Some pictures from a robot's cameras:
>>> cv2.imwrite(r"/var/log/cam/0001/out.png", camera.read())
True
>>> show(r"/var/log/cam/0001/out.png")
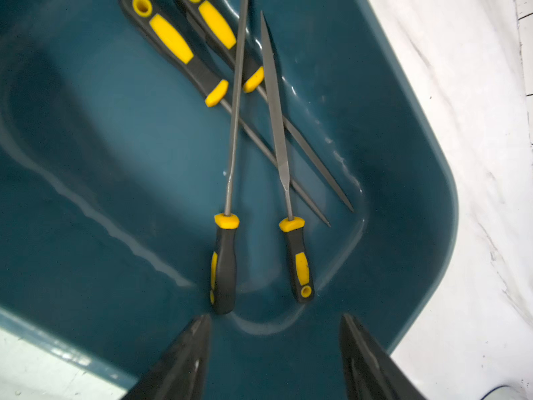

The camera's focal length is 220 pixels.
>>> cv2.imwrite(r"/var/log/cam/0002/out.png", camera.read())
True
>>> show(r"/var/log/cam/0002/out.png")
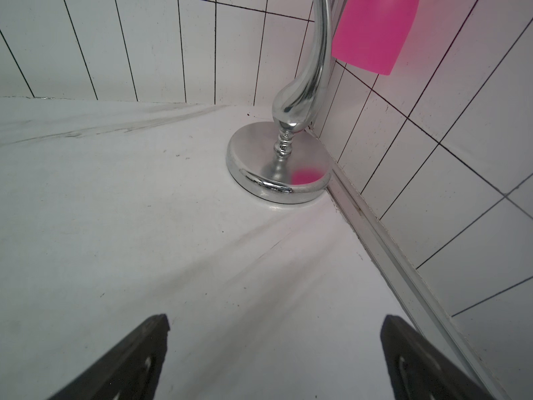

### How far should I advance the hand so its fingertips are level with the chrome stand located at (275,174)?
201mm

